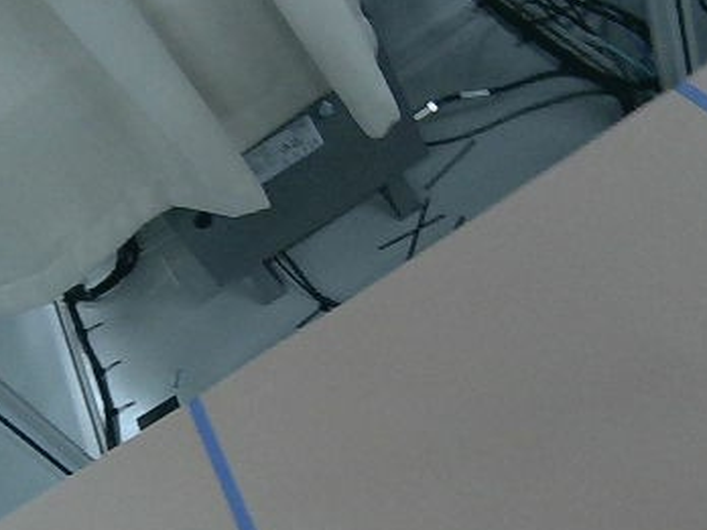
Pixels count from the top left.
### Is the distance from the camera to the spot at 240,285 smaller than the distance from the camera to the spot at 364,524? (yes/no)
No.

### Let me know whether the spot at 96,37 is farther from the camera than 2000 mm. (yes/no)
No.

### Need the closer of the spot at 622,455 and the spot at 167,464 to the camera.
The spot at 622,455.

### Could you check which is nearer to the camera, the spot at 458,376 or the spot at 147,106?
The spot at 458,376.

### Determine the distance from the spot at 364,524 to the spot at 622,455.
148 mm.

